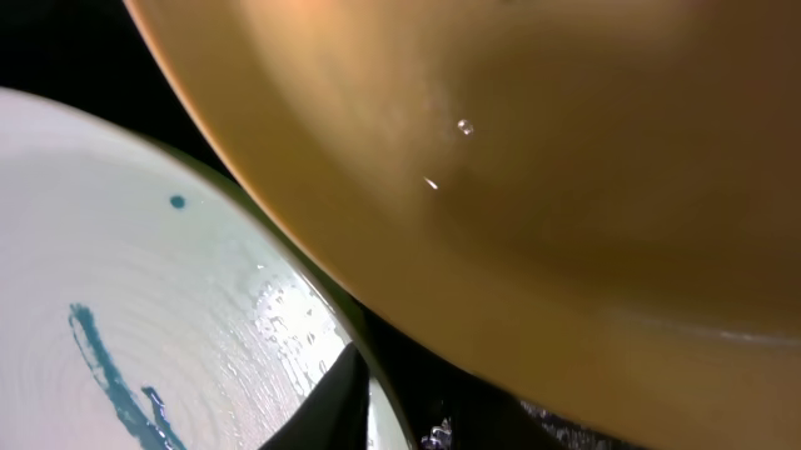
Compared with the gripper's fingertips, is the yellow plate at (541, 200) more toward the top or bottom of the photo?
top
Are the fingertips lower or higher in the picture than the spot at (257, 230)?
lower
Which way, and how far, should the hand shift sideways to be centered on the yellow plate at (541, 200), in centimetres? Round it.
3 cm to the right
